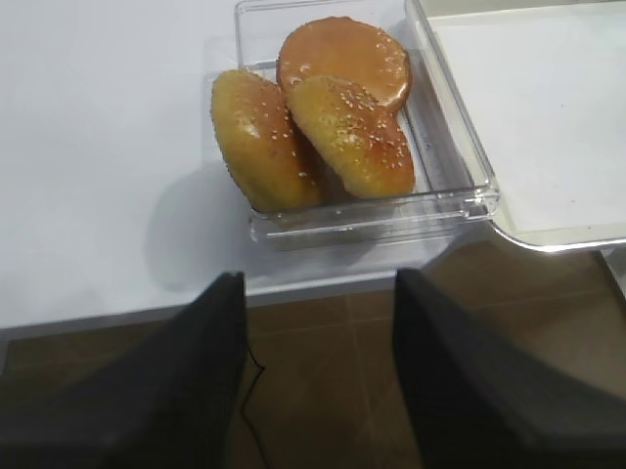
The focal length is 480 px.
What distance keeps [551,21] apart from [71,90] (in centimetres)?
38.6

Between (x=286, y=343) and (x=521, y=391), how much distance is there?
1.065 m

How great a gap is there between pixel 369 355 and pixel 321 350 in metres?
0.108

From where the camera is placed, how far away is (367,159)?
236mm

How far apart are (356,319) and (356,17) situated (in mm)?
821

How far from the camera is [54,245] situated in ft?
0.952

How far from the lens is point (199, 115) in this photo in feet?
1.140

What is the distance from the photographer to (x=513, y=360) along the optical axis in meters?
0.076

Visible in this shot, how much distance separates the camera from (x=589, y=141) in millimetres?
331

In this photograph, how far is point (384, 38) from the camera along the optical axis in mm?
336

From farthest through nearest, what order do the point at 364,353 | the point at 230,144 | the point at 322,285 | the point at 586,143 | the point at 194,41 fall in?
the point at 364,353 > the point at 194,41 > the point at 586,143 > the point at 322,285 > the point at 230,144

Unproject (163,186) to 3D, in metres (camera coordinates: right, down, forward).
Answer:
(-0.098, -0.017, 0.314)

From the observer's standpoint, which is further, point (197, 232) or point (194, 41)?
point (194, 41)

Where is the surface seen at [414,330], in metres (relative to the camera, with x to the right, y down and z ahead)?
(0.021, 0.025, 0.102)

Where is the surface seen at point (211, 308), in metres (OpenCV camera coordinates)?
(-0.020, 0.019, 0.095)

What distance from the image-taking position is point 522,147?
33.0 cm

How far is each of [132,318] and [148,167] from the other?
103mm

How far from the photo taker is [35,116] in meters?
0.348

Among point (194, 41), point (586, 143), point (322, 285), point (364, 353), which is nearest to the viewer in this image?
point (322, 285)

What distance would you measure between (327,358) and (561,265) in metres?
0.610

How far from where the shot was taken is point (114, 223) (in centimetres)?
29.9

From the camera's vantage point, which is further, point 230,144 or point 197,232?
point 197,232

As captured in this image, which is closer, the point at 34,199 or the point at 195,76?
the point at 34,199
